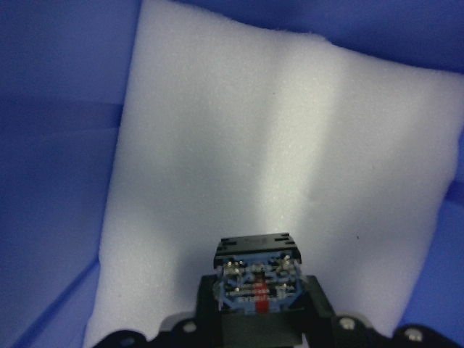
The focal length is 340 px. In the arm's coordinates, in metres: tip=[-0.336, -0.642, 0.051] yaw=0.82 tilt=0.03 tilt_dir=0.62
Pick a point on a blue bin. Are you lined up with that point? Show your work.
Blue bin: pixel (67, 50)
Spot straight below the gripper: (258, 296)
Error right in the image ≈ -0.064 m
Error up in the image ≈ 0.105 m
Image right, in the arm's axes = (cos(yaw), sin(yaw)) = (cos(0.82), sin(0.82)) = (0.682, 0.731)
Image up, in the arm's axes = (-sin(yaw), cos(yaw)) = (-0.731, 0.682)
Move = error right × image right + error up × image up = -0.064 × (0.682, 0.731) + 0.105 × (-0.731, 0.682) = (-0.120, 0.025) m
Target = tip + move = (-0.336, -0.642) + (-0.120, 0.025) = (-0.456, -0.617) m
Distance to move = √((-0.120)² + 0.025²) = 0.123 m
Lined up (within 0.02 m)? 0.123 ≥ 0.02, so no
